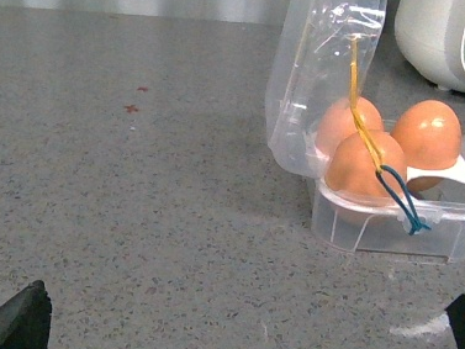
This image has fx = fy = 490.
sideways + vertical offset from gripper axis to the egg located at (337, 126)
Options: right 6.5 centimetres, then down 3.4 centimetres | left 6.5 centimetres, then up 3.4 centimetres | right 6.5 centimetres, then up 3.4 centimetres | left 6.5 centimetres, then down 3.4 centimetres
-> right 6.5 centimetres, then down 3.4 centimetres
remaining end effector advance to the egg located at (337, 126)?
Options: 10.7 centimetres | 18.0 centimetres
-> 18.0 centimetres
